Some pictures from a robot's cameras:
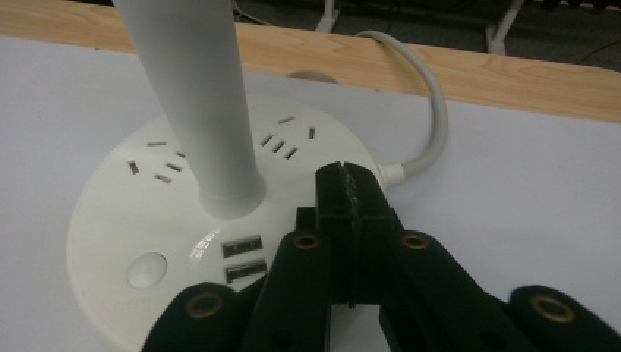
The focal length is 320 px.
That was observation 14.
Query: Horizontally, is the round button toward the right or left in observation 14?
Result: Left.
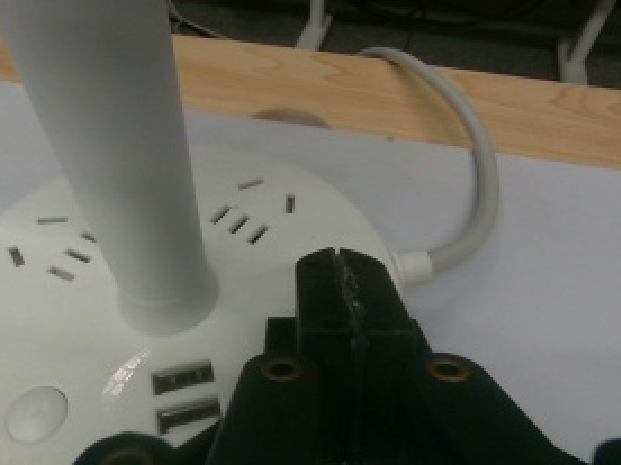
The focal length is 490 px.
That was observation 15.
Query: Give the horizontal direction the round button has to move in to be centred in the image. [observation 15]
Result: Right.
